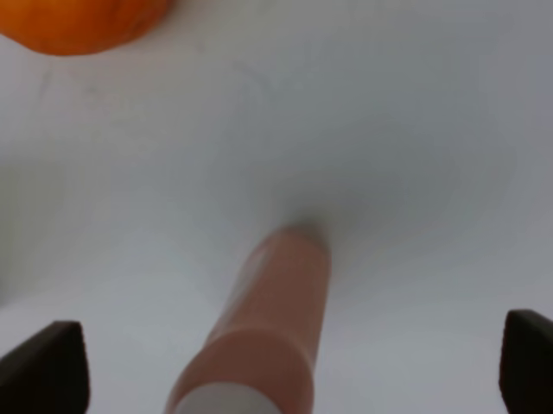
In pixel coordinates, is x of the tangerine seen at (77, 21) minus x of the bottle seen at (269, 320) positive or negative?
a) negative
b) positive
a

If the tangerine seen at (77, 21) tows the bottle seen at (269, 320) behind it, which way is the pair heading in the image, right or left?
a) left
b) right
a

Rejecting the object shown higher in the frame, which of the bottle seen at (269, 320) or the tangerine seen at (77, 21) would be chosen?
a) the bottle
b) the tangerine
a

